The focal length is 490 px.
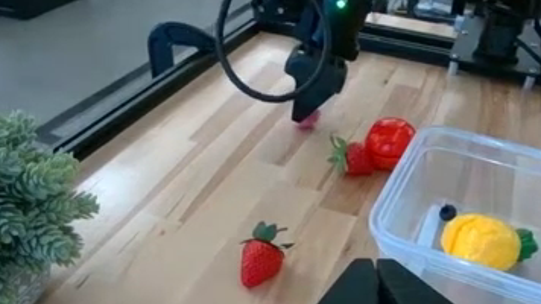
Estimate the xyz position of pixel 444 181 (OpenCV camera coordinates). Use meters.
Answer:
(0.164, 0.028, 0.448)

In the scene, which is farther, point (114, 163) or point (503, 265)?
point (114, 163)

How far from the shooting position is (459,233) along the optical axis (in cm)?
36.5

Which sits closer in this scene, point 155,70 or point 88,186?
point 88,186

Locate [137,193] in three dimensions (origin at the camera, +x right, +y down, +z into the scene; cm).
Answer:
(-11.9, 3.9, 46.5)

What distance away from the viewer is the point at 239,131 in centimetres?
55.8

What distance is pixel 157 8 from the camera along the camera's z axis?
360.8cm

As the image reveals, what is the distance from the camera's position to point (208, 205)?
44.9cm

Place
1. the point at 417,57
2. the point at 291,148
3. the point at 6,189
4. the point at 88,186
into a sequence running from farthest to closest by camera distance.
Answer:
the point at 417,57 → the point at 291,148 → the point at 88,186 → the point at 6,189

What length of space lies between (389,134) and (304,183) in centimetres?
9.6

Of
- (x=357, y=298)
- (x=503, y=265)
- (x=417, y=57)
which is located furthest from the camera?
(x=417, y=57)

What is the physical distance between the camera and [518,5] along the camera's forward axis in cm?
62.9

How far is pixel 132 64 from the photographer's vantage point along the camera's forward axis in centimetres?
284.1

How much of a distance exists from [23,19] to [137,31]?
75.9cm

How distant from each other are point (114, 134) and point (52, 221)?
255mm

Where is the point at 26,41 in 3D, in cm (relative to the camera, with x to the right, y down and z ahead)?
(-139.0, -62.4, 312.0)

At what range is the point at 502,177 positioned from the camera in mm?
423

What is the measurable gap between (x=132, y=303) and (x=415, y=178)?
242mm

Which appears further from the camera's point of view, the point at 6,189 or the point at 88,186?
the point at 88,186

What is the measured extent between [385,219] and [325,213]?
103 millimetres

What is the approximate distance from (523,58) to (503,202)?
0.35 m

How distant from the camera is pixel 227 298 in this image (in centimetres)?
35.9

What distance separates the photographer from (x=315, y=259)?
39.1 centimetres
